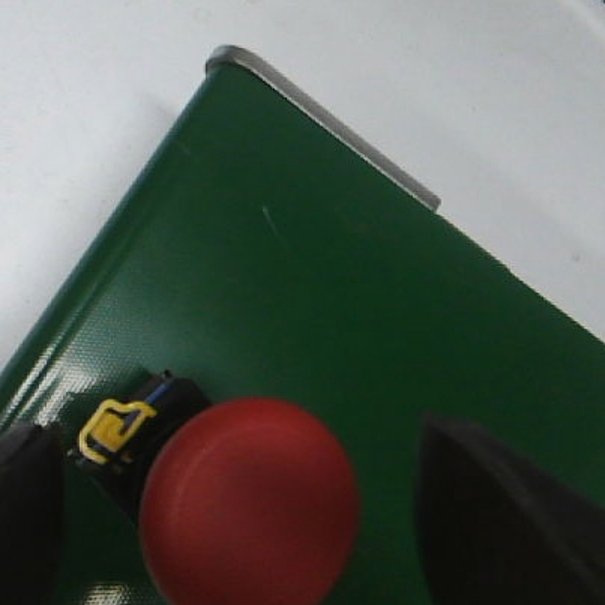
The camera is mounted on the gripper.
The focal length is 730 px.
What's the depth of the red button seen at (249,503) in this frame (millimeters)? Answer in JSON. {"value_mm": 128}
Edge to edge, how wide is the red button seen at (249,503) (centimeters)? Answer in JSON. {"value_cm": 4.0}
